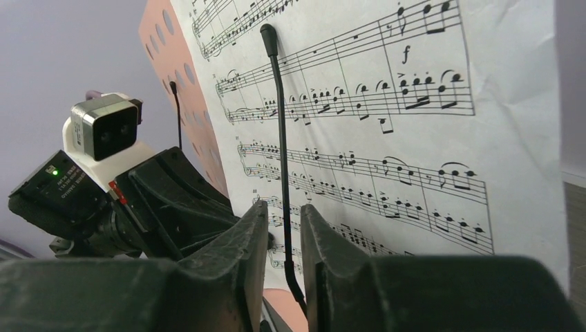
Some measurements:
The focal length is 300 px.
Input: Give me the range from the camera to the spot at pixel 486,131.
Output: Somewhere near 6.8 cm.
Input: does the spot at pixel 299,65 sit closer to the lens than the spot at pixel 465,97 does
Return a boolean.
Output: false
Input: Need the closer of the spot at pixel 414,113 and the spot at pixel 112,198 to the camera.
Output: The spot at pixel 414,113 sits closer.
